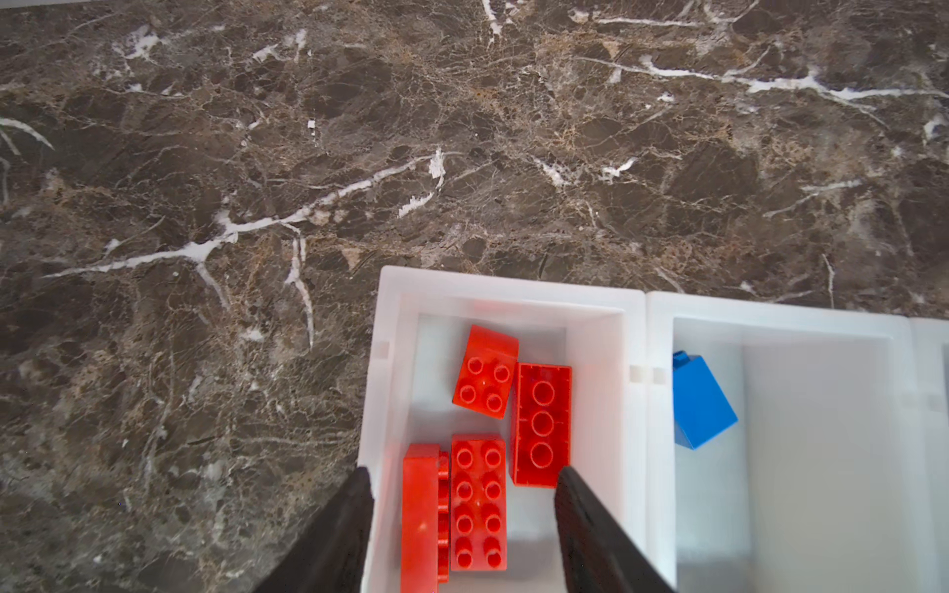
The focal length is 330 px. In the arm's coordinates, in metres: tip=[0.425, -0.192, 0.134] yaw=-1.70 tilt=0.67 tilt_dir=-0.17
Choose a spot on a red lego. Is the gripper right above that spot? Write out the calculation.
Red lego: at (486, 375)
Going straight down, the gripper lands at: (453, 421)
Error right in the picture ≈ 0.019 m
Error up in the picture ≈ 0.027 m
Picture right, in the arm's axes = (cos(yaw), sin(yaw)) = (cos(-1.70), sin(-1.70)) = (-0.129, -0.992)
Picture up, in the arm's axes = (-sin(yaw), cos(yaw)) = (0.992, -0.129)
Move = error right * picture right + error up * picture up = 0.019 * (-0.129, -0.992) + 0.027 * (0.992, -0.129) = (0.024, -0.022) m
Goal = tip + move = (0.425, -0.192) + (0.024, -0.022) = (0.449, -0.214) m
Distance to move = sqrt(0.024^2 + (-0.022)^2) = 0.033 m
Lined up (within 0.02 m)? 0.033 >= 0.02, so no
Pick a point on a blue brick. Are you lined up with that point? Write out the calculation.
Blue brick: at (703, 412)
Going straight down, the gripper lands at: (453, 421)
Error right in the picture ≈ 0.138 m
Error up in the picture ≈ 0.007 m
Picture right, in the arm's axes = (cos(yaw), sin(yaw)) = (cos(-1.70), sin(-1.70)) = (-0.129, -0.992)
Picture up, in the arm's axes = (-sin(yaw), cos(yaw)) = (0.992, -0.129)
Move = error right * picture right + error up * picture up = 0.138 * (-0.129, -0.992) + 0.007 * (0.992, -0.129) = (-0.011, -0.138) m
Goal = tip + move = (0.425, -0.192) + (-0.011, -0.138) = (0.414, -0.330) m
Distance to move = sqrt((-0.011)^2 + (-0.138)^2) = 0.138 m
Lined up (within 0.02 m)? 0.138 >= 0.02, so no
